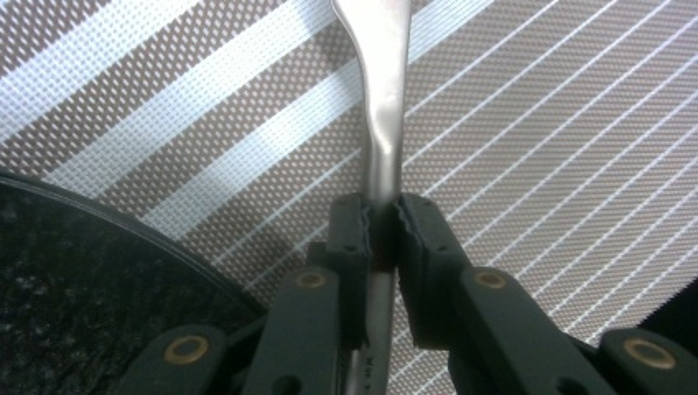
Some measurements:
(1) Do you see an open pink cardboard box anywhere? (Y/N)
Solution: N
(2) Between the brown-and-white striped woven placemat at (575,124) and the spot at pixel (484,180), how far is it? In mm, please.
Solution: 40
